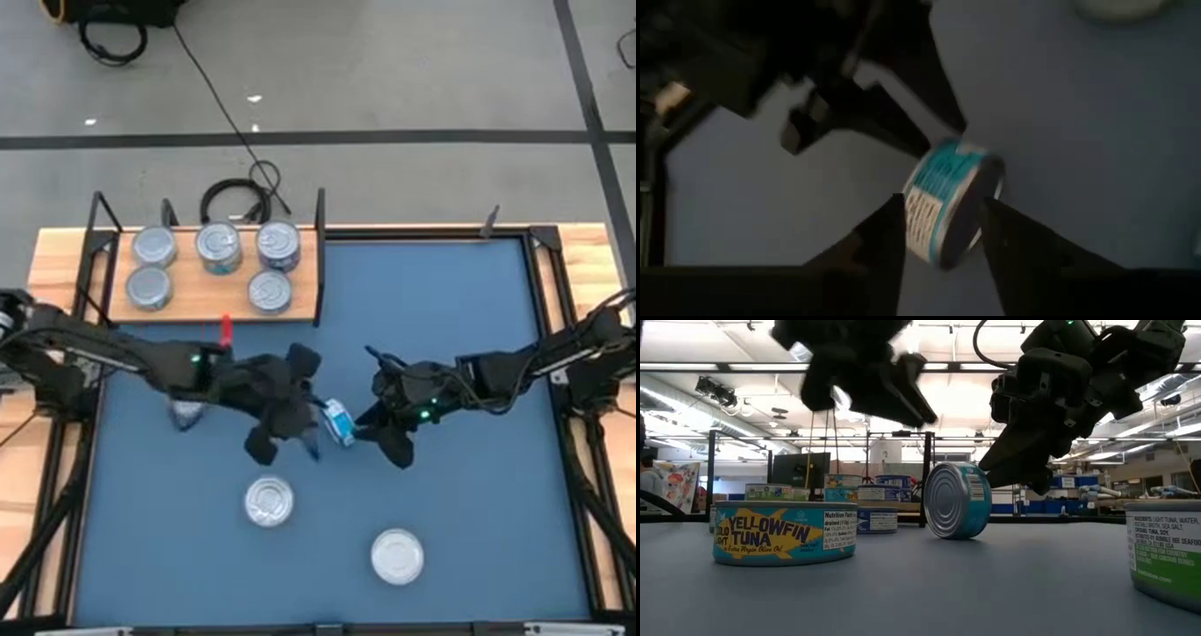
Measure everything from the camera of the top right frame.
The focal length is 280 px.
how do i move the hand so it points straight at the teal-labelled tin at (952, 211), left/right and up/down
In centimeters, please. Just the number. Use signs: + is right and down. 0.5, 2.0
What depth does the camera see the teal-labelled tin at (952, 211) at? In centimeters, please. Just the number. 14.8
